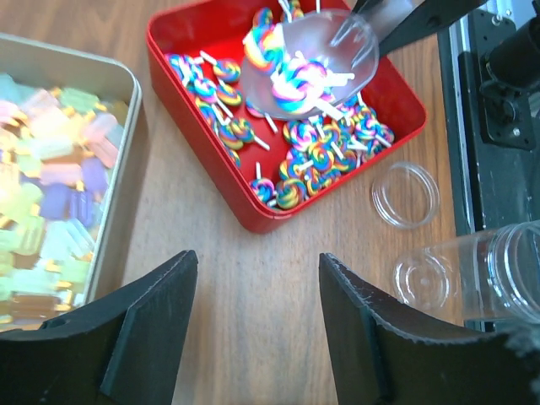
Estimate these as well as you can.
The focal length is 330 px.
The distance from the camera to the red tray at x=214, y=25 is 29.6 cm.
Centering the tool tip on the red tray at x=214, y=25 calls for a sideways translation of 4.5 cm to the left.
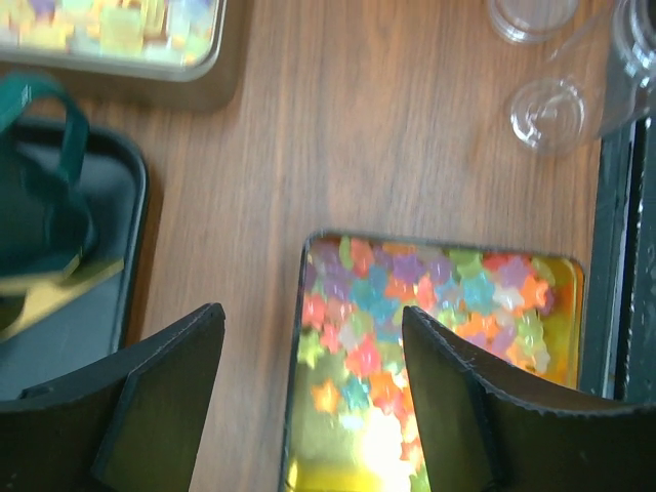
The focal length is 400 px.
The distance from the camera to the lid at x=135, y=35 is 27.4 cm.
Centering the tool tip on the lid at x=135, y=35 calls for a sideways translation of 12.8 cm to the left.
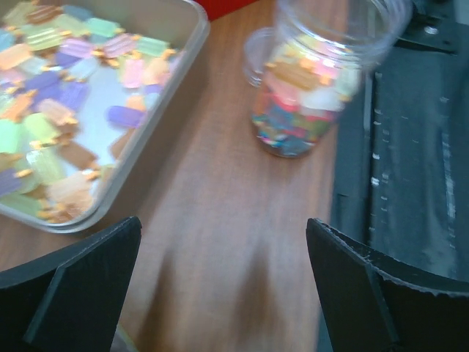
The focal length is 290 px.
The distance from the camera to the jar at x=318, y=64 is 16.1 cm.
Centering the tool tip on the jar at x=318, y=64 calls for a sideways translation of 5.4 cm to the right.
